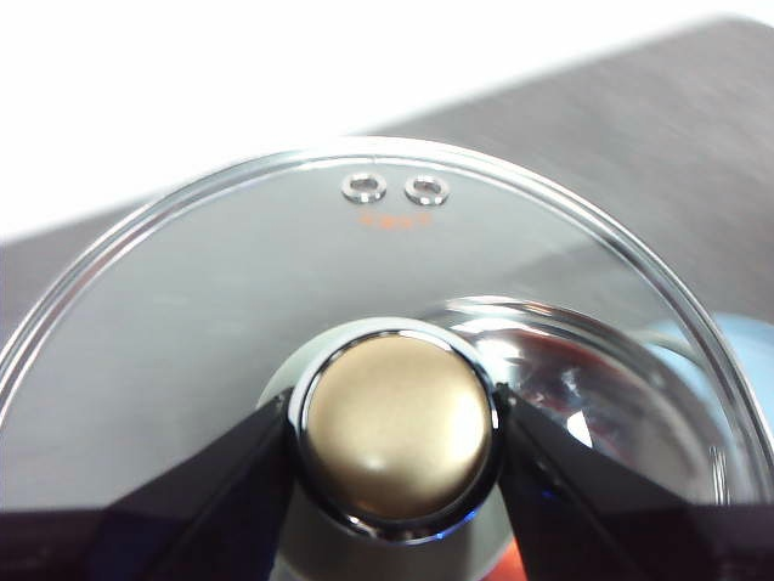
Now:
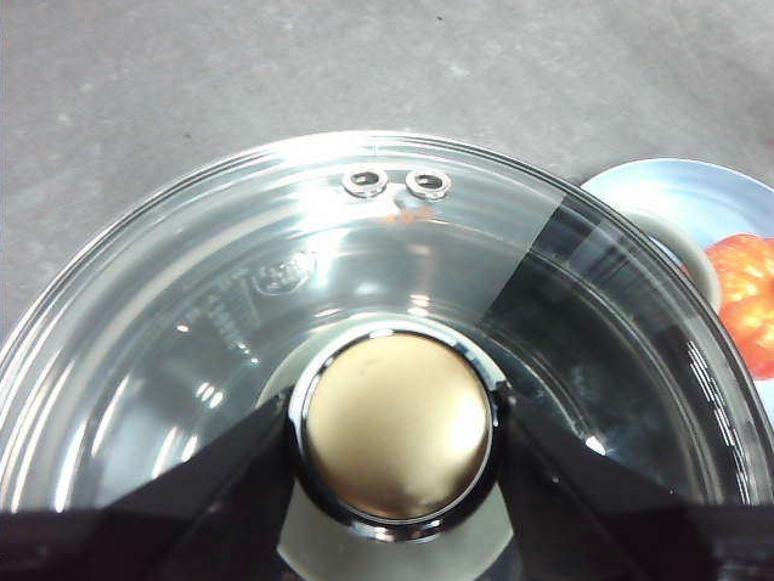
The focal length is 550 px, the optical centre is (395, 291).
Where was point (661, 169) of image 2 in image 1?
[733, 325]
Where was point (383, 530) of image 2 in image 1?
moved
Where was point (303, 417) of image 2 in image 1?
moved
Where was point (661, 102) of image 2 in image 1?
[735, 279]
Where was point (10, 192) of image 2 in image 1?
[271, 312]
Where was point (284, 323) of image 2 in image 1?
hidden
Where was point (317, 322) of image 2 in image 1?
hidden
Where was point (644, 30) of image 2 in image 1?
[721, 229]
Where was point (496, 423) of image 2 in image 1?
moved
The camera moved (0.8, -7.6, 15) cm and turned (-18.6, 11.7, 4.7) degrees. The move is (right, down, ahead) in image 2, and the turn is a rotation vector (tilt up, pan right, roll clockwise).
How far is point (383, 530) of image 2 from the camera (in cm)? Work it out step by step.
Match in image 1: it moved, so can't triangulate
Depth ≈ 10.8 cm
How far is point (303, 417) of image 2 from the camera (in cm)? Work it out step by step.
Match in image 1: it moved, so can't triangulate
Depth ≈ 11.6 cm
